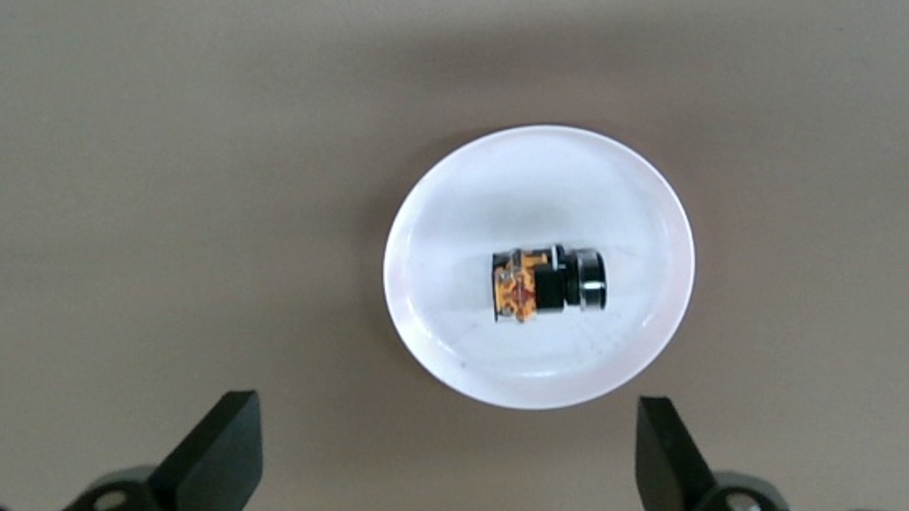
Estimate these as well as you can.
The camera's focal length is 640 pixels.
Q: Please report the up or down distance, in the wrist camera image, between the gripper's pointing line and the plate at (460, 209). Use m.
A: 0.015 meters up
Q: What's the range from the camera to the plate at (460, 209) in m?
A: 0.385 meters
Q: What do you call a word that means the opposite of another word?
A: A word with the opposite meaning is called an antonym.
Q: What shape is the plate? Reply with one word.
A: Round
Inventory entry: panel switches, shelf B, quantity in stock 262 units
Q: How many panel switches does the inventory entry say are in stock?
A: The entry lists 262 units in stock.
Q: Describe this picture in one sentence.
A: A small black, orange and silver component lies on a round white plate on a plain beige-grey surface, with two dark gripper fingers at the bottom edge.
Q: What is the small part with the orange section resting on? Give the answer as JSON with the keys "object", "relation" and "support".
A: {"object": "small part with orange section", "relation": "on", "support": "plate"}
